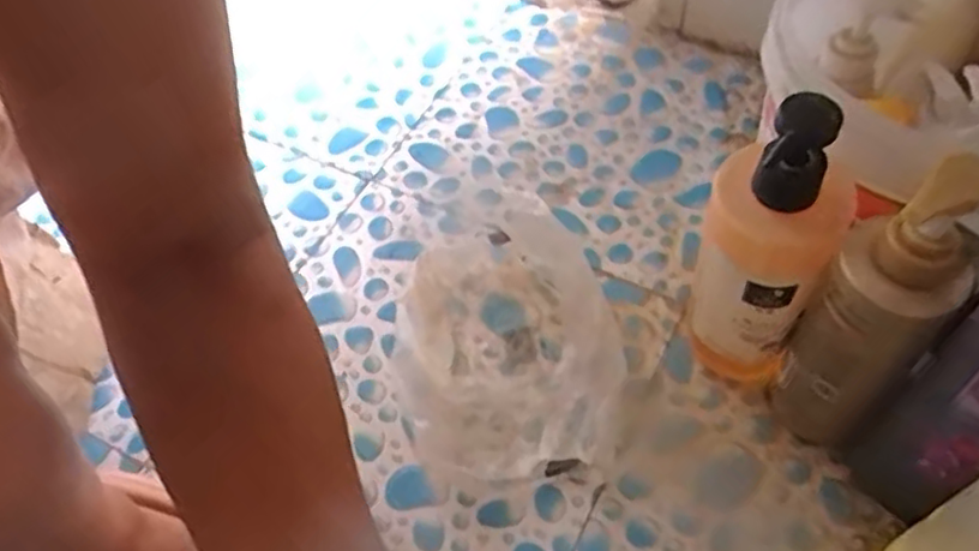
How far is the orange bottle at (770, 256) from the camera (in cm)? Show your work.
Opposite edges: (833, 101), (700, 361)
Actual span ≈ 18.8 cm
Apparent span = √((833 - 700)² + (361 - 101)²) = 292 px
Focal length ≈ 760 px
Distance from the camera = focal length · actual span / apparent span = 760 · 18.8 / 292 = 48.9 cm
